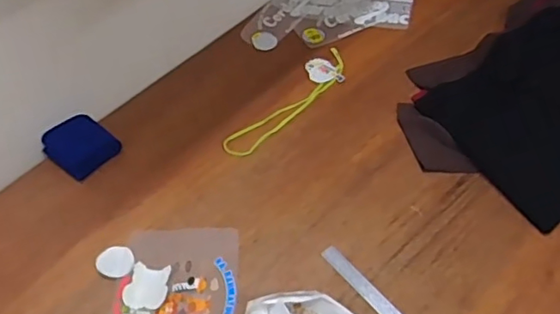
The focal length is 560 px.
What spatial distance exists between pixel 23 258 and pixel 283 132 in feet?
1.690

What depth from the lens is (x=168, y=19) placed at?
122.6 cm

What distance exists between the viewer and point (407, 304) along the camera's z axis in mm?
862

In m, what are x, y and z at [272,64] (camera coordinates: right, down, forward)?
(-0.016, -0.203, 1.233)

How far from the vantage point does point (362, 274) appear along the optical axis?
0.897m

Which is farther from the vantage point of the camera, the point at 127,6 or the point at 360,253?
the point at 127,6

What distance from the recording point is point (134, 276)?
0.915 meters

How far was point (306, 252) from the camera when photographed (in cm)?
93.3

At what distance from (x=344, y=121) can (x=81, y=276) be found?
562 mm

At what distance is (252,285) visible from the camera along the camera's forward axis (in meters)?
0.898

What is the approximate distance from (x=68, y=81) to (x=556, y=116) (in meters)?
0.981

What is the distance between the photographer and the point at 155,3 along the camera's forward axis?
1.203 metres

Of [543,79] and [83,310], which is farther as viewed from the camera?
[543,79]

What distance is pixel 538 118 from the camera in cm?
113.1

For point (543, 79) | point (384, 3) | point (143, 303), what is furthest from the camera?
point (384, 3)

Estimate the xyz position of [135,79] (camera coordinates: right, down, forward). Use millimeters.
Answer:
(-313, -168, 1216)

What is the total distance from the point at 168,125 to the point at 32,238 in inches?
13.07

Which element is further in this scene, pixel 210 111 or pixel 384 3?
pixel 384 3

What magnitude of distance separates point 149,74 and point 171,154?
9.31 inches

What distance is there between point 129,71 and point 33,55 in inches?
7.67

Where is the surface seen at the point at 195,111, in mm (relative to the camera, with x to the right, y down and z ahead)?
(-174, -94, 1155)

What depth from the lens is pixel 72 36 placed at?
1.121m

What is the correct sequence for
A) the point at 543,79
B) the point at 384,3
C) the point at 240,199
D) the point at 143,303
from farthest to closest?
the point at 384,3
the point at 543,79
the point at 240,199
the point at 143,303
